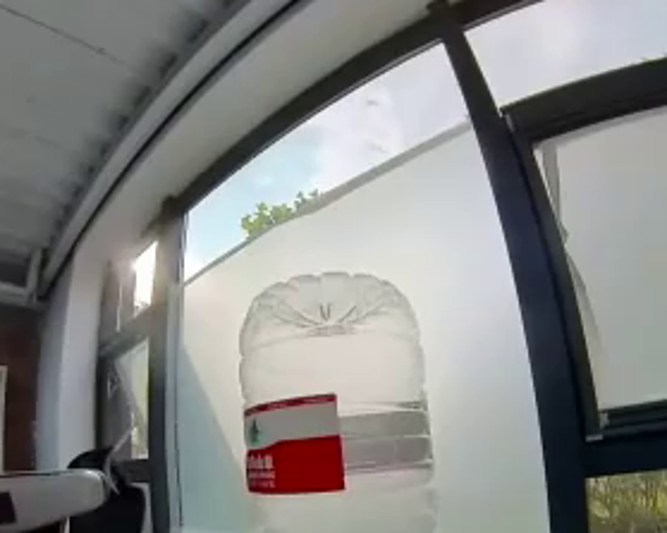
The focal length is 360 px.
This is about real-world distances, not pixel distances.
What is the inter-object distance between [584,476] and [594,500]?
97 millimetres

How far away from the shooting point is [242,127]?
177.1 centimetres

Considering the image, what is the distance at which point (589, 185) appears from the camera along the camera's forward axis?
2.585ft

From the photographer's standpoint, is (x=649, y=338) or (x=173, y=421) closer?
(x=649, y=338)

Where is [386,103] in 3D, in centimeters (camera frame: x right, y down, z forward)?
(18.0, -60.0, 135.9)

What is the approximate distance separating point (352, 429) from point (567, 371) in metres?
0.53

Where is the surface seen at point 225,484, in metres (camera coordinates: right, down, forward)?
(-0.451, 0.822, 1.227)

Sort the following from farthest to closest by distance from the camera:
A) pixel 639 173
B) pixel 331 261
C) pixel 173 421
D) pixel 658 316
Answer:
1. pixel 173 421
2. pixel 331 261
3. pixel 639 173
4. pixel 658 316

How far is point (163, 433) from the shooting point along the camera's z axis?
1517 millimetres

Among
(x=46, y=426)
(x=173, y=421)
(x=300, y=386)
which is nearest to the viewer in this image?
(x=300, y=386)

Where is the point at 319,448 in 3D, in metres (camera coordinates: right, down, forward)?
(-0.017, 0.176, 0.325)

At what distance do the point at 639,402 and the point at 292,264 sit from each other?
1.14 meters

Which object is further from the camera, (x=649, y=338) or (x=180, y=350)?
(x=180, y=350)

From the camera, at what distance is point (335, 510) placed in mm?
294

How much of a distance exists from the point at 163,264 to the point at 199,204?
375 mm

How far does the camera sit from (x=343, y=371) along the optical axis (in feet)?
1.19

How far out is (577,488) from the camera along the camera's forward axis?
505mm

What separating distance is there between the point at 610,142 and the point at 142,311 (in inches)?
88.89

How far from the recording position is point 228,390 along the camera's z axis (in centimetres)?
137.3

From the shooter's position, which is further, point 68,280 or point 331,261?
point 68,280

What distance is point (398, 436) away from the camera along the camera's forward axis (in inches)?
13.52

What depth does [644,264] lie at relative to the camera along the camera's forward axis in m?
0.65

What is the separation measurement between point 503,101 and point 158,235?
181.8 centimetres
